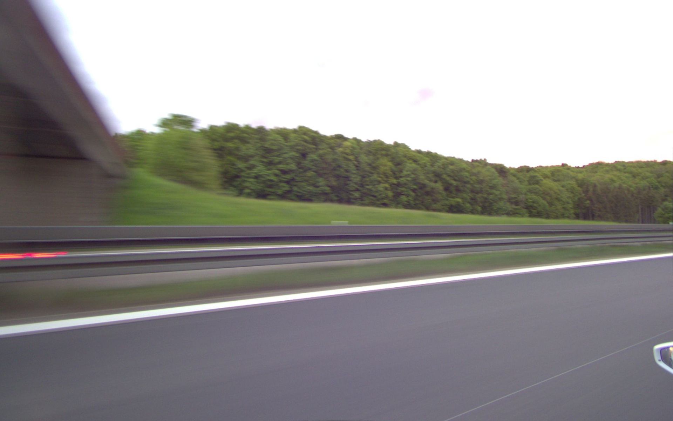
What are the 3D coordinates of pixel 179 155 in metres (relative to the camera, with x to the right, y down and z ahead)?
(-16.86, -5.80, 36.43)

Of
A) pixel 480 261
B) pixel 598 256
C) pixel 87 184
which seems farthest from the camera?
pixel 87 184

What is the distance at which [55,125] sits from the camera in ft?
47.6

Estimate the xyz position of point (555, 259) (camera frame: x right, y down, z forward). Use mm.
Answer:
(7047, 1457, 11228)

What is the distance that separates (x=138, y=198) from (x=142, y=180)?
134 inches

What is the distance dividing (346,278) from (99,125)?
15.3m

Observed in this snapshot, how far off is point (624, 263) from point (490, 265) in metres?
4.82

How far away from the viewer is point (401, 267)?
8530 mm

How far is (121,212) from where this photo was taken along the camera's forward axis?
70.2ft

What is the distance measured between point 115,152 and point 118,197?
9.80ft

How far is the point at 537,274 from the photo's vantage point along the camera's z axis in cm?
877

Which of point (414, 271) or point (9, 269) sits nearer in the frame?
point (9, 269)

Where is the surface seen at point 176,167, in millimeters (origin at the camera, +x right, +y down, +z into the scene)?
(-16853, -4494, 35787)

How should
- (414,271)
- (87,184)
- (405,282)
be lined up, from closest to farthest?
1. (405,282)
2. (414,271)
3. (87,184)

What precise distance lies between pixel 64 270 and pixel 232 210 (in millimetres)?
20137

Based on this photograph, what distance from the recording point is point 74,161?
674 inches

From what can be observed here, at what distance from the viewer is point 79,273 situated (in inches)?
196

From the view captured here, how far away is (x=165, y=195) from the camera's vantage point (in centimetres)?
2452

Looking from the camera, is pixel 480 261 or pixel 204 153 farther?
pixel 204 153

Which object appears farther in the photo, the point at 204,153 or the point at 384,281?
the point at 204,153

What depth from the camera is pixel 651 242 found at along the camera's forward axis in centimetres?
1810

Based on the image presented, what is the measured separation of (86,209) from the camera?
682 inches

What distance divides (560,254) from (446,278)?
7.11m
